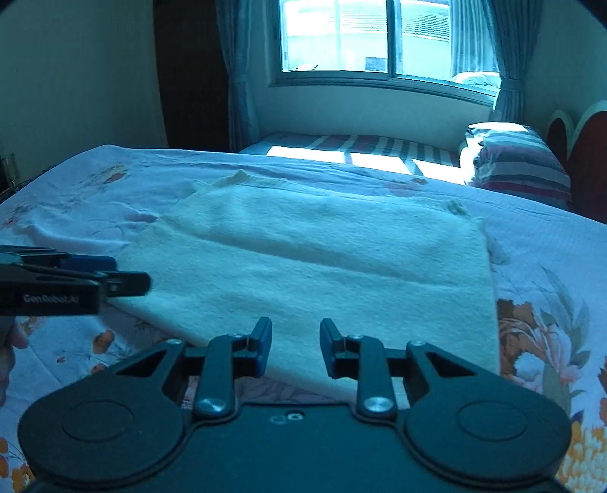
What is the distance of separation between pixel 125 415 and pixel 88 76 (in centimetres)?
266.4

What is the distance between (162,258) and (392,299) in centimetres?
22.4

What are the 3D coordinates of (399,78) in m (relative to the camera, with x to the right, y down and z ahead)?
(0.687, -1.197, 1.498)

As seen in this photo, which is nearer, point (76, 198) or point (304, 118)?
point (76, 198)

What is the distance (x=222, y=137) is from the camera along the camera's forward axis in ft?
7.13

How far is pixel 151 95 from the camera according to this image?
6.976ft

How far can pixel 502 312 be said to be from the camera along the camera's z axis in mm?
199

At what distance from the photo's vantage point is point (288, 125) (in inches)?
77.12

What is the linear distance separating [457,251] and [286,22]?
7.330 ft

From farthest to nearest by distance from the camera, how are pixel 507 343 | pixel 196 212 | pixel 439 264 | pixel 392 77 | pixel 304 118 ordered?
pixel 304 118 → pixel 392 77 → pixel 196 212 → pixel 439 264 → pixel 507 343

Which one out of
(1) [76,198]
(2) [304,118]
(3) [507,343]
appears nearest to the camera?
(3) [507,343]

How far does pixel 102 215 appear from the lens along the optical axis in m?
0.40

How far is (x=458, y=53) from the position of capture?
1698 millimetres

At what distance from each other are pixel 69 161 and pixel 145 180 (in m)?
0.54

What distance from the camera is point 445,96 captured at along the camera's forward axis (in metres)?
1.41

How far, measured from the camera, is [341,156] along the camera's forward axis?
1.46 metres

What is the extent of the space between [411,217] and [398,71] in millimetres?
1892

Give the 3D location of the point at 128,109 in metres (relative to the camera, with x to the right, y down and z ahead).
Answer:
(-1.515, -1.358, 1.965)

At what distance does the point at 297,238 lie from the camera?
27.6cm

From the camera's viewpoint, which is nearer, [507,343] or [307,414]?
[307,414]

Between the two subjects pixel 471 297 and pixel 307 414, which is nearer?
pixel 307 414

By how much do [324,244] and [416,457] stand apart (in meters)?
0.23

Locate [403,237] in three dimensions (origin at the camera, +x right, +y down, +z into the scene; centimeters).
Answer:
(10.7, -2.2, 26.7)
